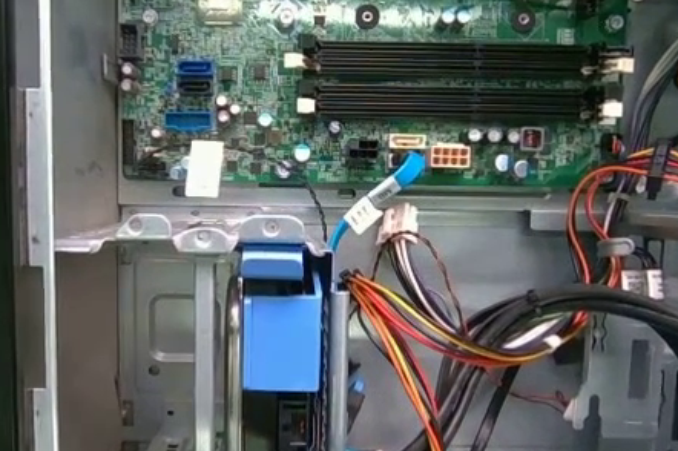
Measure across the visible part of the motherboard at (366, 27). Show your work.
Physical span ~ 24.4 cm
Edge pixels: (120, 26), (625, 30)
Span in pixels = sqrt((625 - 120)**2 + (30 - 26)**2) = 505 px
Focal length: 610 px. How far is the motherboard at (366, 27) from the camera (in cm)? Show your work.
Distance from the camera = focal length * physical span / span in pixels = 610 * 24.4 / 505 = 29.5 cm
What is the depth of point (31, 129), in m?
0.15
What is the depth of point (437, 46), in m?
0.29
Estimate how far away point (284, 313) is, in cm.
16.5
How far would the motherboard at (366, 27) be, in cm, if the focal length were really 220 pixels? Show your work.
Distance from the camera = focal length * physical span / span in pixels = 220 * 24.4 / 505 = 10.6 cm
